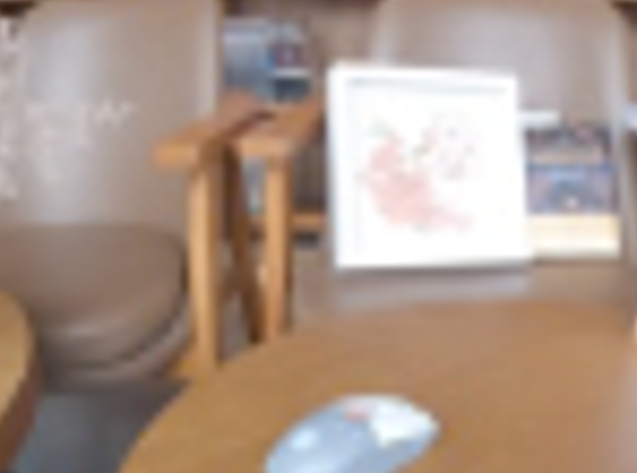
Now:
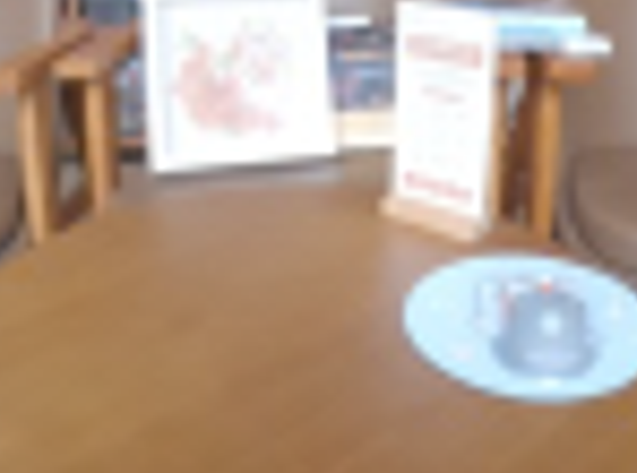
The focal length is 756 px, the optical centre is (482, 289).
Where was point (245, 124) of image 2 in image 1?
[434, 222]
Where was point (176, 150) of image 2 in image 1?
[363, 245]
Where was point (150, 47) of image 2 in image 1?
[337, 131]
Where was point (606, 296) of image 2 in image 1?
out of view
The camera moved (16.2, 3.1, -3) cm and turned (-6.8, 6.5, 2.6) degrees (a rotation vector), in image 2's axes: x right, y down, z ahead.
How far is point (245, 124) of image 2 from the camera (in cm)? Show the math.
Match in image 1: (434, 222)
Lens distortion: too large to triangulate
Estimated depth ≈ 106.7 cm
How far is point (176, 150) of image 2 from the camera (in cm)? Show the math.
Match in image 1: (363, 245)
Lens distortion: too large to triangulate
Estimated depth ≈ 101.8 cm
